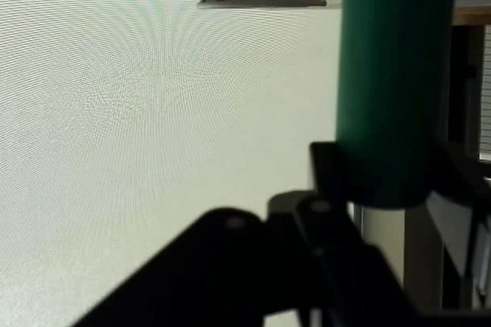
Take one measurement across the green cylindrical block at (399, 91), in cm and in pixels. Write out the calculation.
Real size ≈ 2.6 cm
Edges: (338, 88), (440, 94)
Size in pixels = √((440 - 338)² + (94 - 88)²) = 102 px
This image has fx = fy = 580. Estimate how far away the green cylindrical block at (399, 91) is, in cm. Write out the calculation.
Distance = focal length × real size / size in pixels = 580 × 2.6 / 102 = 14.8 cm
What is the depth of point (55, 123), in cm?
70.8
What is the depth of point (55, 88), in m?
0.701
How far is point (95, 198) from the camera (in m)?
0.764
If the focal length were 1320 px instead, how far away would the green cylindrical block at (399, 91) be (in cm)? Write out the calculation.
Distance = focal length × real size / size in pixels = 1320 × 2.6 / 102 = 33.6 cm
